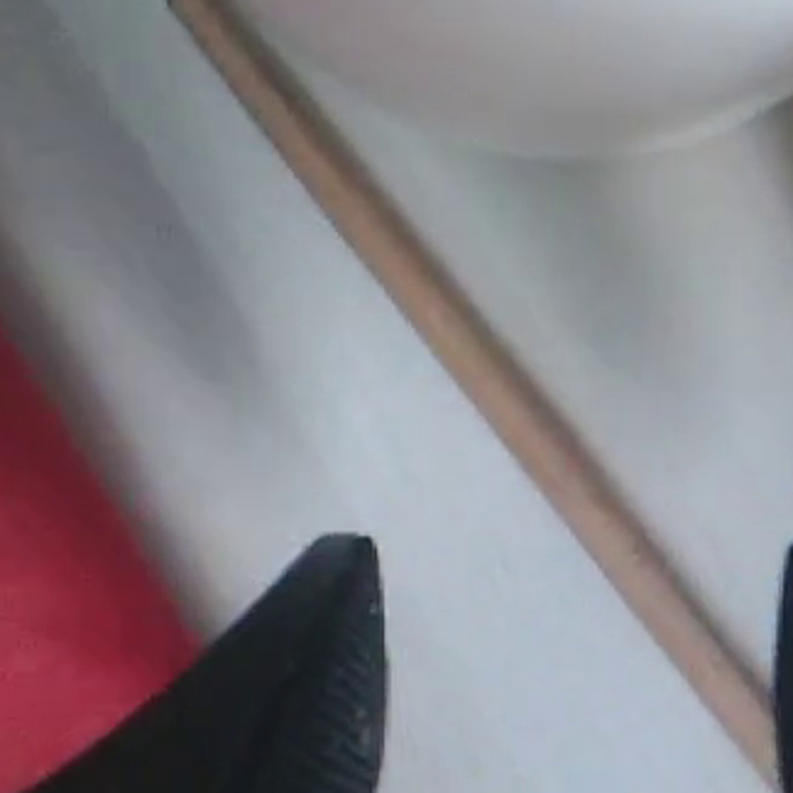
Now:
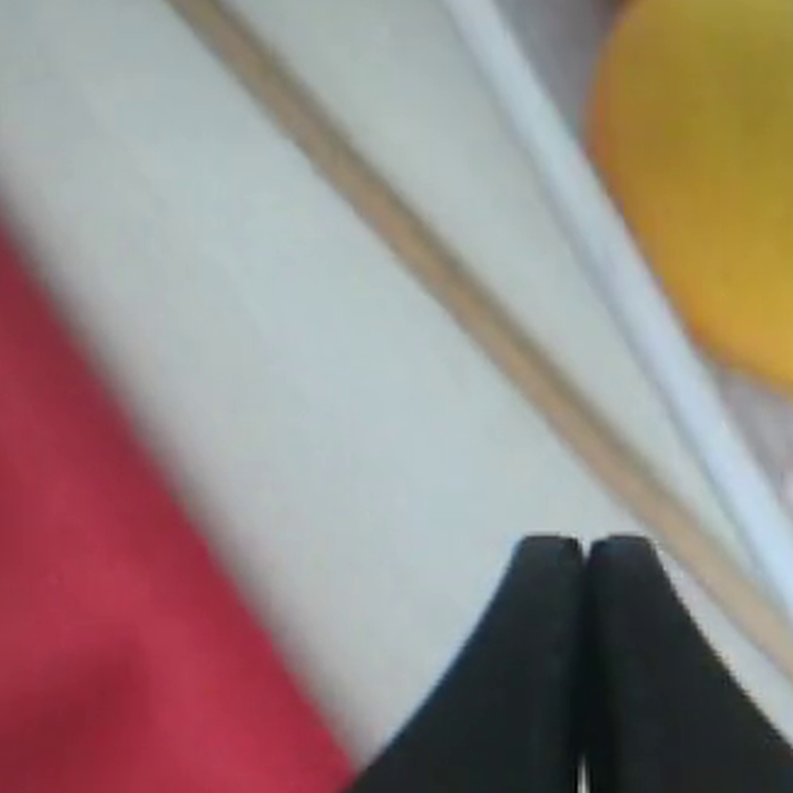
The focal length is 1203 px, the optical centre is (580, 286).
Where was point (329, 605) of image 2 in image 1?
out of view
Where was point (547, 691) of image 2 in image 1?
on the gripper
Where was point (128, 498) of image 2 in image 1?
out of view
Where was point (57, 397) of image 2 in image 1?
out of view
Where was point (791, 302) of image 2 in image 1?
out of view
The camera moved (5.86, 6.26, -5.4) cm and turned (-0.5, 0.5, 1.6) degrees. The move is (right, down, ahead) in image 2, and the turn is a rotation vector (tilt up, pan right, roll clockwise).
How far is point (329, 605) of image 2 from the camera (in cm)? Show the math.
Match in image 1: out of view, so can't triangulate
Depth ≈ 18.7 cm
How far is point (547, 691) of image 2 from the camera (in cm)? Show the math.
Match in image 1: it moves with the camera, so can't triangulate
Depth ≈ 8.6 cm
